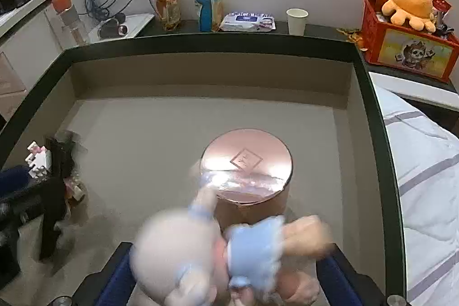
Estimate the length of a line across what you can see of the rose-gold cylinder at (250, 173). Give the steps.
Actual size ≈ 4.0 cm
Endpoints: (215, 186), (292, 160)
Size in the image = √((292 − 215)² + (186 − 160)²) = 81 px
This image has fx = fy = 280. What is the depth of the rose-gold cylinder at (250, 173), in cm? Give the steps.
Distance from the camera = focal length × actual size / size in the image = 280 × 4.0 / 81 = 13.8 cm
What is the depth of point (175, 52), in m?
0.23
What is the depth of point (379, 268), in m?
0.12
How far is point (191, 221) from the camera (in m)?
0.10
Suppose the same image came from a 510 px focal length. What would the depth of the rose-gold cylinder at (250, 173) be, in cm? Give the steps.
Distance from the camera = focal length × actual size / size in the image = 510 × 4.0 / 81 = 25.2 cm
